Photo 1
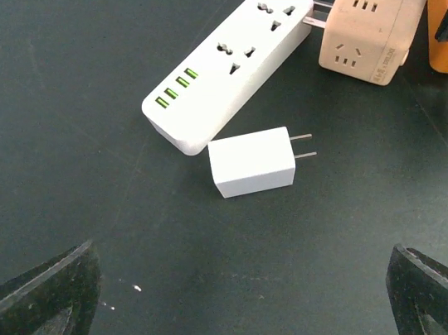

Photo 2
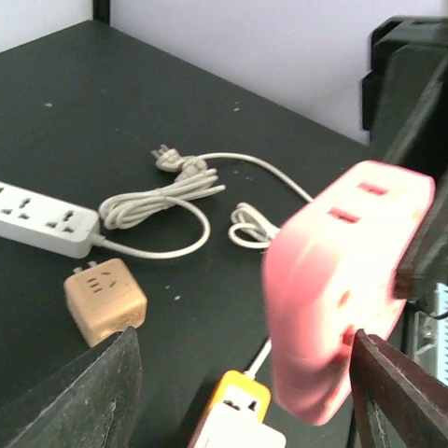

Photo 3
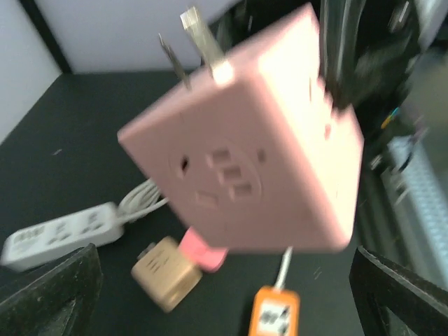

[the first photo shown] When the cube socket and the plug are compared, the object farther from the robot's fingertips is the cube socket.
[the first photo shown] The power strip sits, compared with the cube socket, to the left in the photo.
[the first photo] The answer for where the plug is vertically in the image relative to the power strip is down.
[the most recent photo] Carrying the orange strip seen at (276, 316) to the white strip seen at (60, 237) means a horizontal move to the left in the frame.
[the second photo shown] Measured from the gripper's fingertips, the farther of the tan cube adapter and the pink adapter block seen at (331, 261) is the tan cube adapter.
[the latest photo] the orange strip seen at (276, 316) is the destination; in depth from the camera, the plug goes farther
